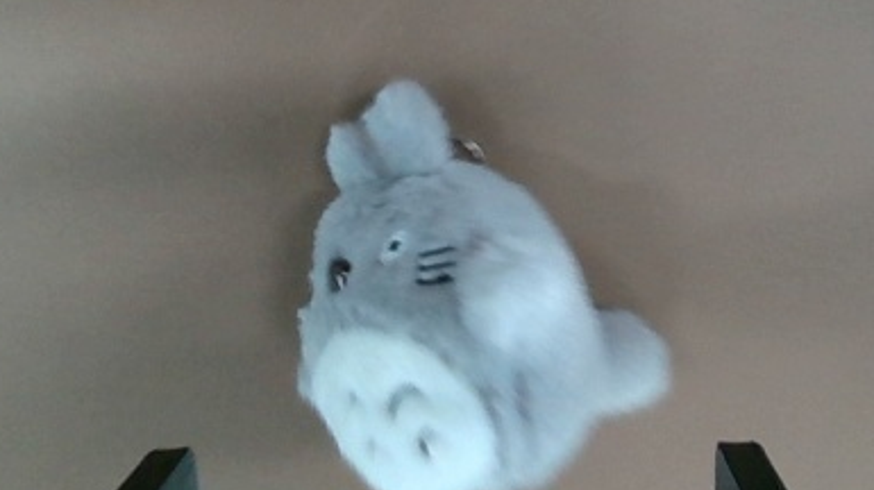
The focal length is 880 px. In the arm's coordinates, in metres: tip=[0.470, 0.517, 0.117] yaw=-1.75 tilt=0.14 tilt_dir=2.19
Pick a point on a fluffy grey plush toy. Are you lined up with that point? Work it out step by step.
Fluffy grey plush toy: pixel (461, 366)
Where the gripper would land: (477, 388)
Gap right in the image ≈ -0.004 m
Gap up in the image ≈ 0.005 m
Image right, in the arm's axes = (cos(yaw), sin(yaw)) = (cos(-1.75), sin(-1.75)) = (-0.178, -0.984)
Image up, in the arm's axes = (-sin(yaw), cos(yaw)) = (0.984, -0.178)
Move = gap right × image right + gap up × image up = -0.004 × (-0.178, -0.984) + 0.005 × (0.984, -0.178) = (0.006, 0.003) m
New position = tip + move = (0.470, 0.517) + (0.006, 0.003) = (0.476, 0.520) m
Length of the move = √(0.006² + 0.003²) = 0.007 m
Lined up (within 0.02 m)? 0.007 < 0.02, so yes
